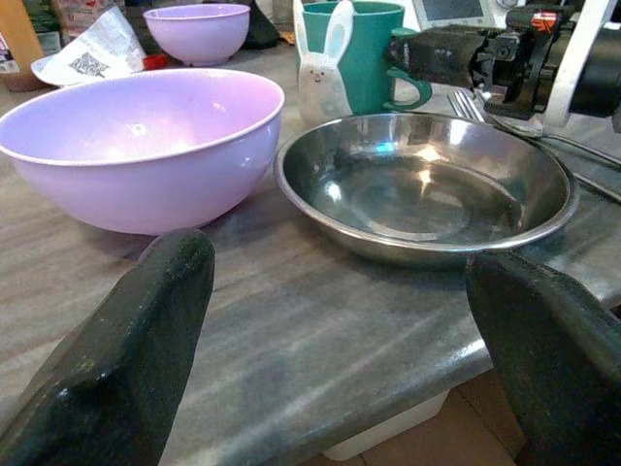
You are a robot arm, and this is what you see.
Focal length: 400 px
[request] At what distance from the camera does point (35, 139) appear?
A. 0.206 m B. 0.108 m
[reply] A
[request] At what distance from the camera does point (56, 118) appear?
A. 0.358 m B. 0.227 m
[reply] B
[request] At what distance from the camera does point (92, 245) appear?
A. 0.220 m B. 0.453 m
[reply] A
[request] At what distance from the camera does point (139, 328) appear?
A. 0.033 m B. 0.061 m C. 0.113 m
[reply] B
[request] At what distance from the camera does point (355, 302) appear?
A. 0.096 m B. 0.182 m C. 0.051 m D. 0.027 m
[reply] B
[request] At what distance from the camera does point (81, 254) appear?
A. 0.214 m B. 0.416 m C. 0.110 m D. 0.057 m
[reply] A
